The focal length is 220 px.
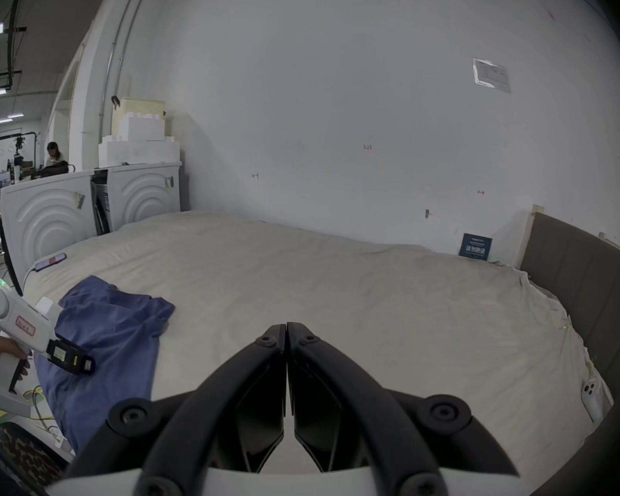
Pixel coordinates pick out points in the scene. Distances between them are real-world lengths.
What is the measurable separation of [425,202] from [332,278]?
25.90 inches

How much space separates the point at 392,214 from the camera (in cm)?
104.4

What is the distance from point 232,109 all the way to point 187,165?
581 millimetres

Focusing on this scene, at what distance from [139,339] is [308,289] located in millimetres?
437

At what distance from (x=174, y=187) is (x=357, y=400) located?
162.0cm

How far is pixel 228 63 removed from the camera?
3.399 feet

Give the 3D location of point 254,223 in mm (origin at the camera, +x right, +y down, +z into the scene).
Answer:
(-303, -130, 1154)

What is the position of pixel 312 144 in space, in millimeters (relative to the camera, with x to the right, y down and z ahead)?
(19, -543, 1066)

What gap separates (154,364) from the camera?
0.954 feet

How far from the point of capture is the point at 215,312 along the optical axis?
18.05 inches

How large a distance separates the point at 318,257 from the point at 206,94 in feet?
4.555

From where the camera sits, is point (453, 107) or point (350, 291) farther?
point (453, 107)

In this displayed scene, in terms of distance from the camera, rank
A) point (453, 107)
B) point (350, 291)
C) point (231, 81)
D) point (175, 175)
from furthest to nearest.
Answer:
point (175, 175) > point (231, 81) > point (453, 107) > point (350, 291)

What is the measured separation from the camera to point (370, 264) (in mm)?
792

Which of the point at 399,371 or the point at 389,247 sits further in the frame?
the point at 389,247

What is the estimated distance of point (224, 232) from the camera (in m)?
0.960

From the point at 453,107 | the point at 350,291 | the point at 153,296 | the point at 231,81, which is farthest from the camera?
the point at 231,81

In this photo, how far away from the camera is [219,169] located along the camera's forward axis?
1.314 m

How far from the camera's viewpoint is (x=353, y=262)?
2.629 ft

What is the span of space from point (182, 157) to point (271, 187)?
0.862m

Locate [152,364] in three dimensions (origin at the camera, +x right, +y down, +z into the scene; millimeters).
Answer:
(-274, 219, 289)

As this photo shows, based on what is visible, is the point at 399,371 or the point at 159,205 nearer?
the point at 399,371

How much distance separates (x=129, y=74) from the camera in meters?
1.096
